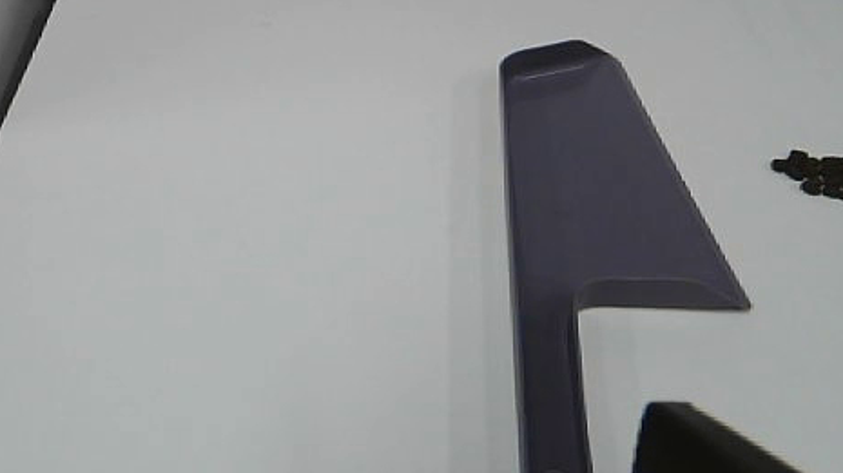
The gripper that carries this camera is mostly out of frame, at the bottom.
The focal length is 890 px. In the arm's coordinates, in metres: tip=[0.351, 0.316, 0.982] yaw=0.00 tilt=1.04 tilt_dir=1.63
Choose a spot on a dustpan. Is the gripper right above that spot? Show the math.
Dustpan: pixel (599, 200)
Going straight down, the gripper lands: below the image
Error right in the image ≈ 0.147 m
Error up in the image ≈ 0.284 m
Image right, in the arm's axes = (cos(yaw), sin(yaw)) = (cos(0.00), sin(0.00)) = (1.000, 0.000)
Image up, in the arm's axes = (-sin(yaw), cos(yaw)) = (0.000, 1.000)
Move = error right * image right + error up * image up = 0.147 * (1.000, 0.000) + 0.284 * (0.000, 1.000) = (0.147, 0.284) m
Goal = tip + move = (0.351, 0.316) + (0.147, 0.284) = (0.498, 0.600) m
Distance to move = sqrt(0.147^2 + 0.284^2) = 0.320 m
Lined up (within 0.02 m)? 0.320 >= 0.02, so no
